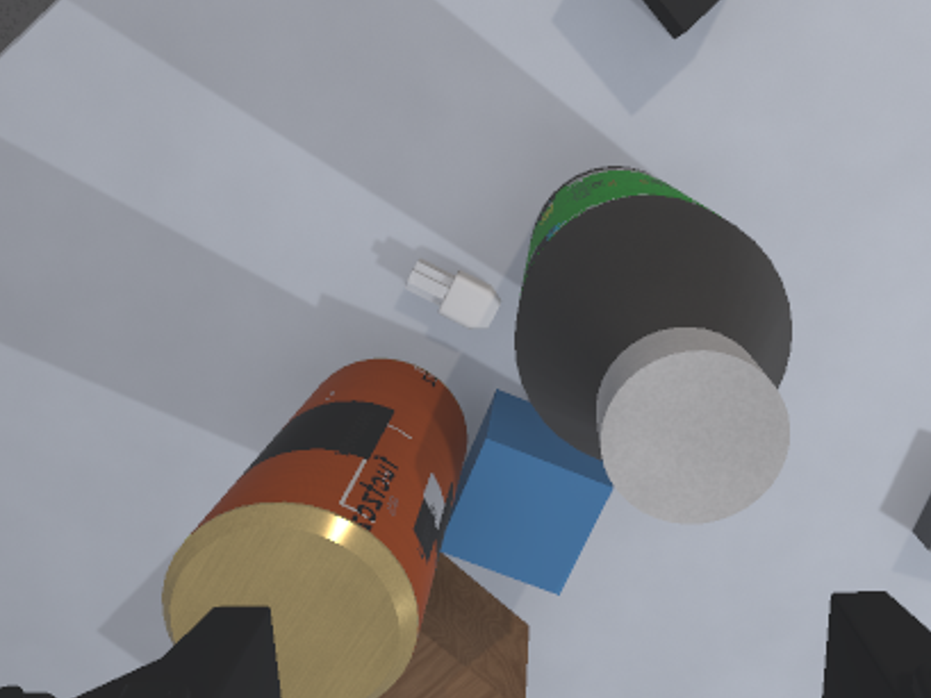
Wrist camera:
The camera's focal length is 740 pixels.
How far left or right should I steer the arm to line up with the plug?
33 millimetres left

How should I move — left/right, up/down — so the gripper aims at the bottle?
18 millimetres right / 31 millimetres up

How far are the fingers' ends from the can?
97 millimetres

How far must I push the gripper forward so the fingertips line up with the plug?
186 millimetres

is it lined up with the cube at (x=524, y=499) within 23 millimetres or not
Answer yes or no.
no

